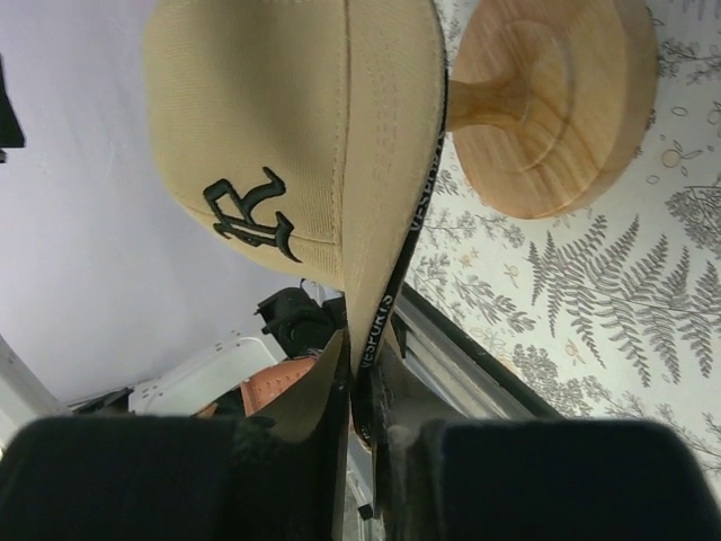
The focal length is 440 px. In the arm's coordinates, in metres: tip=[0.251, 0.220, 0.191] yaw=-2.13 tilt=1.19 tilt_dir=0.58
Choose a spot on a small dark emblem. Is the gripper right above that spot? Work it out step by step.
Small dark emblem: at (243, 228)
Where the gripper would land: (707, 242)
Error right in the picture ≈ -0.059 m
Error up in the picture ≈ 0.021 m
Picture right, in the arm's axes = (cos(yaw), sin(yaw)) = (cos(-2.13), sin(-2.13)) = (-0.531, -0.848)
Picture up, in the arm's axes = (-sin(yaw), cos(yaw)) = (0.848, -0.531)
Move = error right × picture right + error up × picture up = -0.059 × (-0.531, -0.848) + 0.021 × (0.848, -0.531) = (0.049, 0.039) m
Target = tip + move = (0.251, 0.220) + (0.049, 0.039) = (0.300, 0.259) m
Distance to move = √(0.049² + 0.039²) = 0.063 m
Lined up (within 0.02 m)? 0.063 ≥ 0.02, so no
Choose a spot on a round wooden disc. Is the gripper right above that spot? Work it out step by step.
Round wooden disc: at (581, 55)
Where the gripper would land: (707, 242)
Error right in the picture ≈ -0.075 m
Error up in the picture ≈ 0.082 m
Picture right, in the arm's axes = (cos(yaw), sin(yaw)) = (cos(-2.13), sin(-2.13)) = (-0.531, -0.848)
Picture up, in the arm's axes = (-sin(yaw), cos(yaw)) = (0.848, -0.531)
Move = error right × picture right + error up × picture up = -0.075 × (-0.531, -0.848) + 0.082 × (0.848, -0.531) = (0.109, 0.020) m
Target = tip + move = (0.251, 0.220) + (0.109, 0.020) = (0.360, 0.240) m
Distance to move = √(0.109² + 0.020²) = 0.111 m
Lined up (within 0.02 m)? 0.111 ≥ 0.02, so no
